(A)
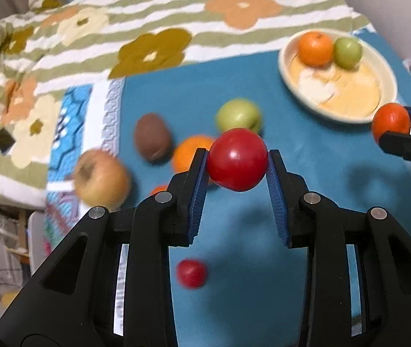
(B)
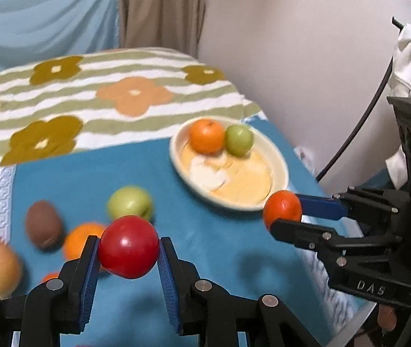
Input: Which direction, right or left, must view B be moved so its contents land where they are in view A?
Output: Right
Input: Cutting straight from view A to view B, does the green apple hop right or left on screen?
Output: Left
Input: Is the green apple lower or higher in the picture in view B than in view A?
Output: Lower
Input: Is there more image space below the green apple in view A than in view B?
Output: Yes
